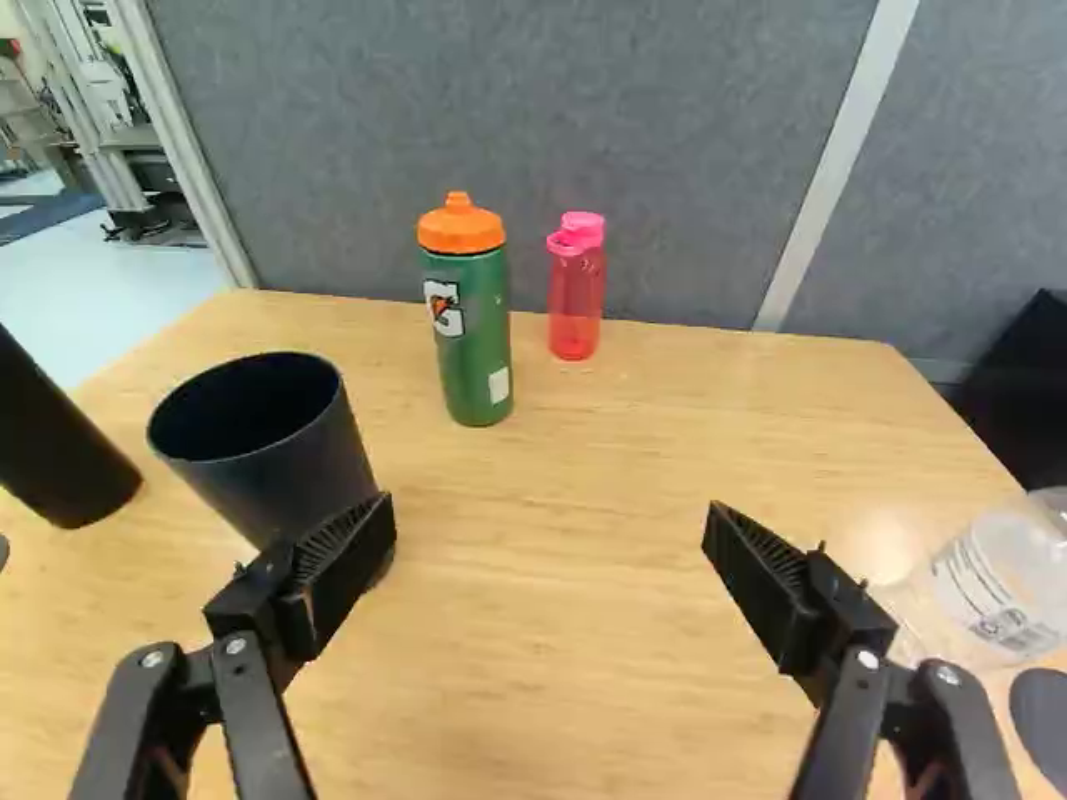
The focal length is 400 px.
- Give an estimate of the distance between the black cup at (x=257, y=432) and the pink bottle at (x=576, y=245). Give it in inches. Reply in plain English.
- About 13.7 inches, straight-line.
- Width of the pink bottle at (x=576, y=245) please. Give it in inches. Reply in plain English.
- Approximately 2.6 inches.
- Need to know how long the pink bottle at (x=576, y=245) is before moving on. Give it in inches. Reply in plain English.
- Maybe 6.9 inches.
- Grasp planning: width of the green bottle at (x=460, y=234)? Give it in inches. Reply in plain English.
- 2.7 inches, roughly.
